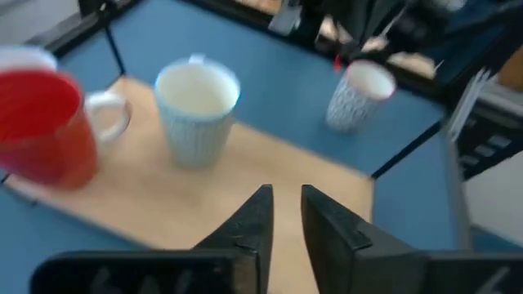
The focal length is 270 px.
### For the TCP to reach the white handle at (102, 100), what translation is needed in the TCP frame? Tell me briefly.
Head 16.2 centimetres to the left, 1.4 centimetres up and 15.1 centimetres forward.

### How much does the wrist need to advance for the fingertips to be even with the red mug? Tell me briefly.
9.8 centimetres in the pointing direction.

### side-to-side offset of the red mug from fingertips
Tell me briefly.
Maybe 17.5 centimetres to the left.

